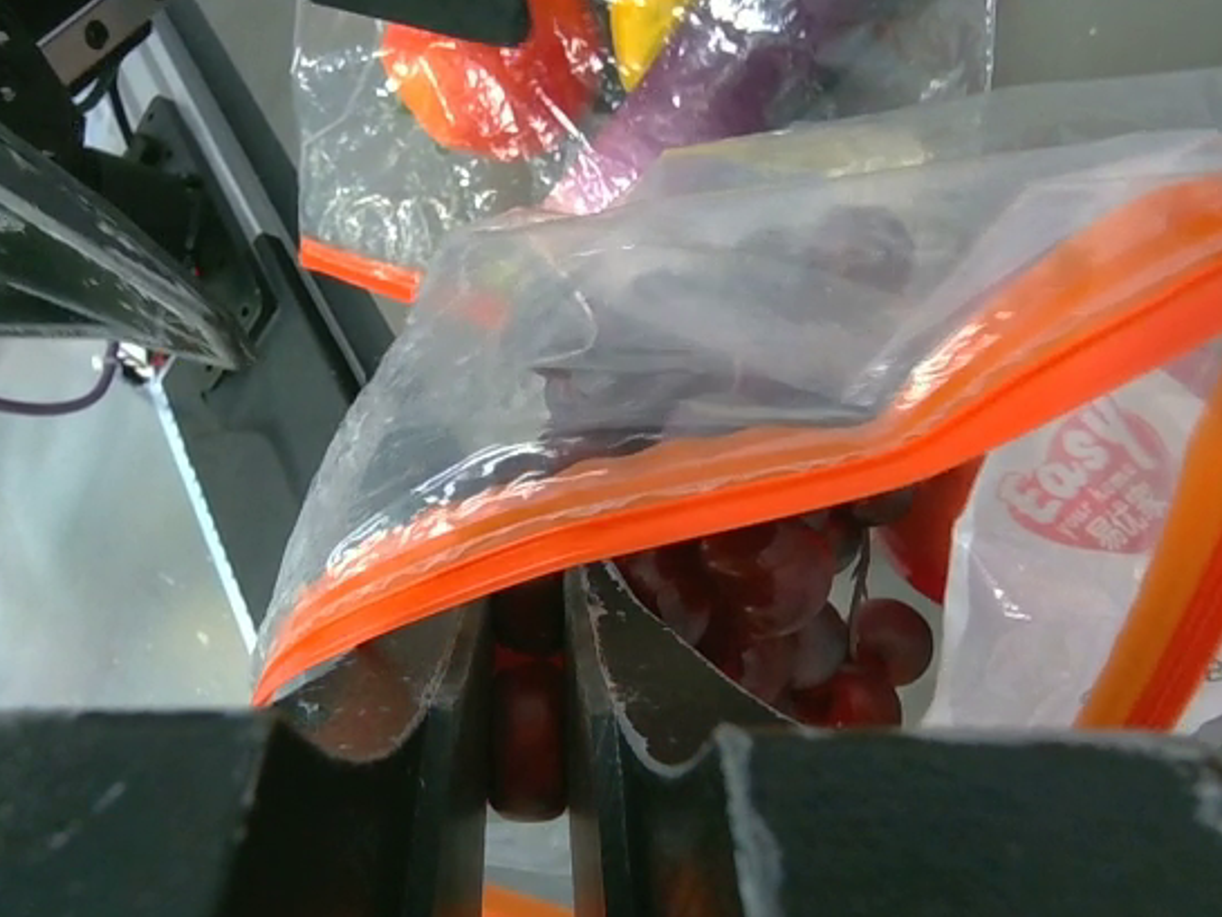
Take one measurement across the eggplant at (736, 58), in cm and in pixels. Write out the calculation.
Real size ≈ 4.0 cm
Edges: (686, 13), (784, 101)
Size in pixels = √((784 - 686)² + (101 - 13)²) = 132 px
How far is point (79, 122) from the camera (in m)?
0.18
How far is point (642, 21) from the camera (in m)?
0.27
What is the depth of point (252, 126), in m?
0.49
